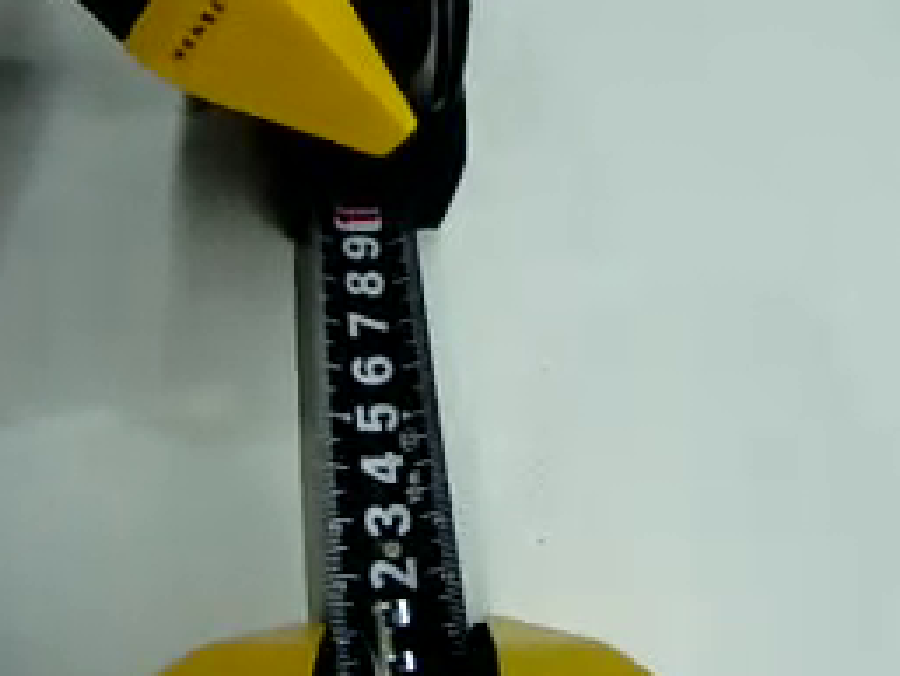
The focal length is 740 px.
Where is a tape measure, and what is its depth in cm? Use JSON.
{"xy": [390, 572], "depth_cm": 11.7}
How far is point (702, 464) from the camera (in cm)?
14.3
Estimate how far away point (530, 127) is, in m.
0.190
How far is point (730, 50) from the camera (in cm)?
21.1
